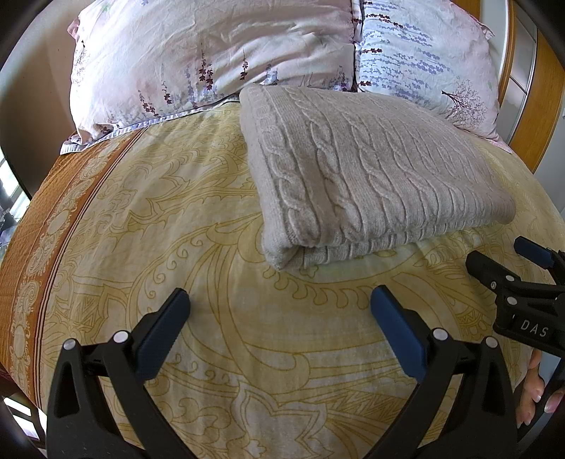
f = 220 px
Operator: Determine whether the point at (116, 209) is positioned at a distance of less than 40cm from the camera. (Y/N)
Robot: Y
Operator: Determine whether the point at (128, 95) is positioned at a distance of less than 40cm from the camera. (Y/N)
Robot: Y
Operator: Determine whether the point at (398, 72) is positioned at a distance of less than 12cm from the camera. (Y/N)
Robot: N
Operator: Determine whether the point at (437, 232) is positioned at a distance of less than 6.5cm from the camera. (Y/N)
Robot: N
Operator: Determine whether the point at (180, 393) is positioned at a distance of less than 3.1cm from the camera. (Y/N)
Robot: N
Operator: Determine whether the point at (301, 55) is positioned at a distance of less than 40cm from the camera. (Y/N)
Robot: Y
